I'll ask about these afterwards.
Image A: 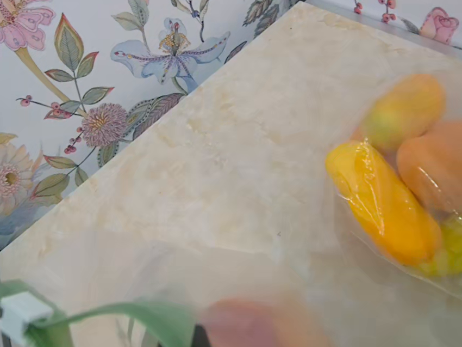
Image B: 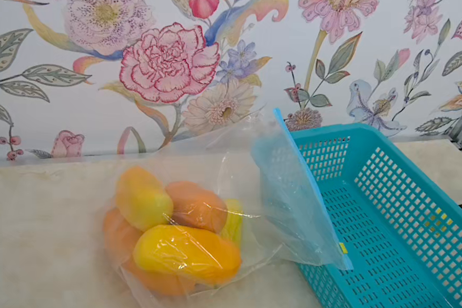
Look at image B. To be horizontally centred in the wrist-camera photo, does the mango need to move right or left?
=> Right.
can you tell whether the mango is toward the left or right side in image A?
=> Right.
